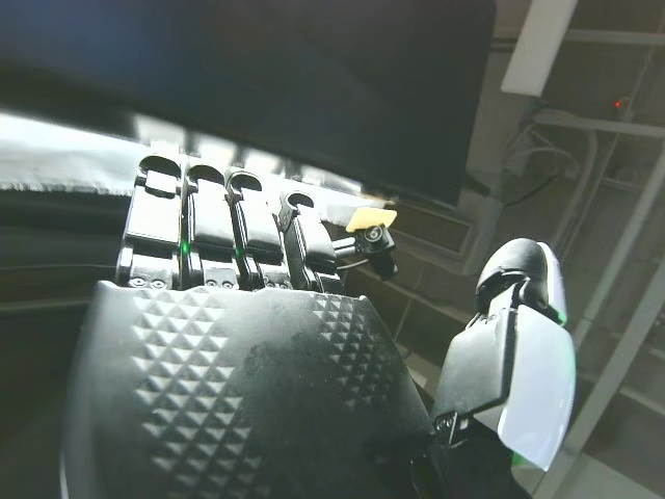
Quick one: depth of the point at column 486, row 137 in m? Digits only. Answer: 1.96
What's the distance to the point at column 497, row 165 from the camera position in m? Digits only. Answer: 1.99
Is the point at column 542, row 235 at less than 0.9 m from the camera? Write 1 for yes and 0 for no. Answer: 0
How far back is the point at column 649, row 242 relative to the point at column 47, row 320, as seen by the camera in m? Digits only. Answer: 1.26
From the point at column 129, row 185, how far is the point at column 497, row 165 in m? Digits only. Answer: 2.04
please estimate depth for the point at column 616, row 339
(in m) Digits only. Answer: 1.94
